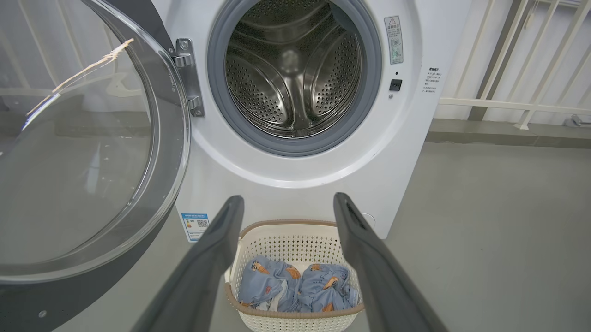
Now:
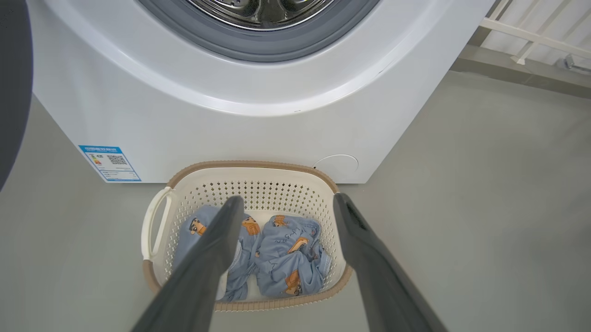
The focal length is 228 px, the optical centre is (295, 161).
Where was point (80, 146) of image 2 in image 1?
[182, 214]
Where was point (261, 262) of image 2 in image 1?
[303, 297]
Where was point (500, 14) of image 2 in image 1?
[490, 94]
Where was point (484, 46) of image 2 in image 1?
[486, 119]
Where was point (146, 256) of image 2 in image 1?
[227, 280]
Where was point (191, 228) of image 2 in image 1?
[252, 267]
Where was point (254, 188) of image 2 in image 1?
[295, 241]
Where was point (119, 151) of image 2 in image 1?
[206, 217]
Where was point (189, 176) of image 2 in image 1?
[251, 231]
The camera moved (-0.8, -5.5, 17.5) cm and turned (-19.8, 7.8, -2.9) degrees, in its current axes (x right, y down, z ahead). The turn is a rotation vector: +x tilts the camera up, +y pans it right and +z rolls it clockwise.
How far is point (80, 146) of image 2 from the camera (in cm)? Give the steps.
In image 1: (182, 214)
Lens distortion: too large to triangulate
Depth by eye ≈ 35.8 cm
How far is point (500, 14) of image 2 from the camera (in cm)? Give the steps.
In image 1: (490, 94)
Lens distortion: too large to triangulate
Depth by eye ≈ 102.2 cm
